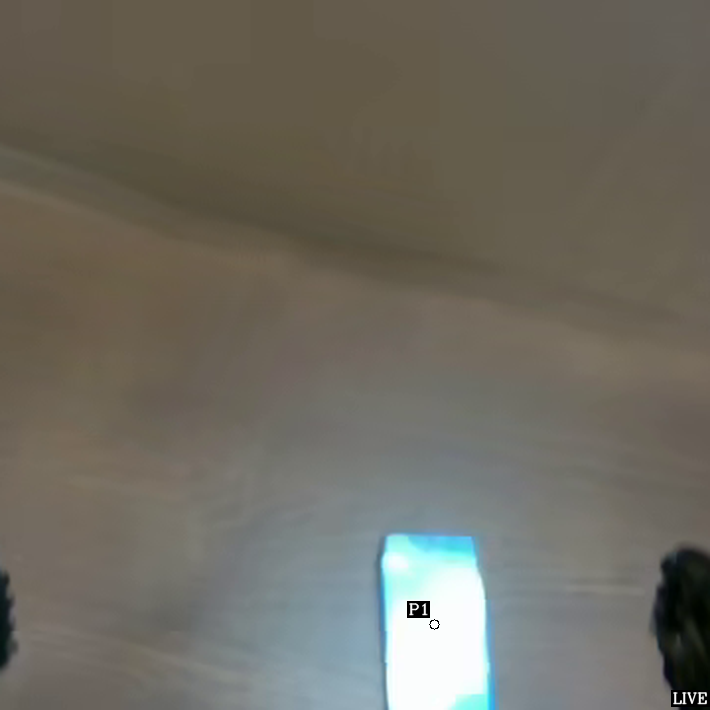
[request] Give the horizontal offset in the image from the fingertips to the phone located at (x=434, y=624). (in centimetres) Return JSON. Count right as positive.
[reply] {"right_cm": 8.9}
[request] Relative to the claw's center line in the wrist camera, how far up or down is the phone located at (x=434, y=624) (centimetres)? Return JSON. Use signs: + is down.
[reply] {"down_cm": 31.6}
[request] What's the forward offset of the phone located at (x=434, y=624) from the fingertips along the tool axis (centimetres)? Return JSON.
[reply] {"estimate_cm": 26.9}
